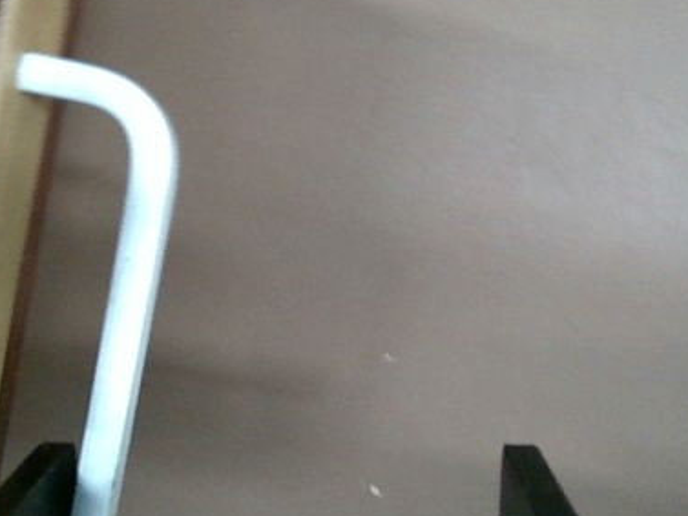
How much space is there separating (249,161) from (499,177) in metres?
0.101

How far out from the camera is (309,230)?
0.933ft

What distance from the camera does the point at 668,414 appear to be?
292mm

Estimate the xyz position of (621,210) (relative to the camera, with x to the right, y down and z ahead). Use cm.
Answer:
(11.2, -1.9, 28.6)

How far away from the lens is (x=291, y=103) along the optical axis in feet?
0.920

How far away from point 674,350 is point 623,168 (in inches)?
3.04

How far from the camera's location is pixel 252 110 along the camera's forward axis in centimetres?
28.0

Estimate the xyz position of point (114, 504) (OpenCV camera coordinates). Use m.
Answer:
(-0.044, 0.046, 0.136)

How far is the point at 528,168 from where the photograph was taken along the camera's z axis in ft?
0.932

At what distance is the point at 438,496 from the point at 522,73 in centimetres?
17.4

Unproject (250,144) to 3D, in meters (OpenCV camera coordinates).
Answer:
(-0.037, -0.046, 0.281)

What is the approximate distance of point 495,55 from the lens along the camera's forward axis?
0.280 m

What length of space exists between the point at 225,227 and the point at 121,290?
16.1cm

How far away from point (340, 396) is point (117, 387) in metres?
0.169

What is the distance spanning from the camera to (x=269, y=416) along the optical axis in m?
0.290

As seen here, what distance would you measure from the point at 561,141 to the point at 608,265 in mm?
54

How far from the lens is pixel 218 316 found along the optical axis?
286 mm

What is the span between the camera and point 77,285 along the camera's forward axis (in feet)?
0.933
